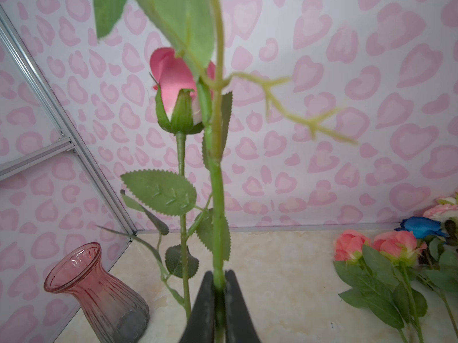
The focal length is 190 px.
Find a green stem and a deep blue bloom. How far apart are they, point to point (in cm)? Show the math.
Green stem: pixel (404, 267), depth ≈ 35.6 cm
Deep blue bloom: pixel (423, 226), depth ≈ 37.2 cm
Gap across the image ≈ 8.5 cm
Depth gap = 37.2 − 35.6 = 1.6 cm
Straight-line distance = √(gap across the image² + depth gap²) = √(8.5² + 1.6²) = 8.6 cm
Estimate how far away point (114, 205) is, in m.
0.751
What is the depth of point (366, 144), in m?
0.420
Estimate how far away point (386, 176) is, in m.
0.436
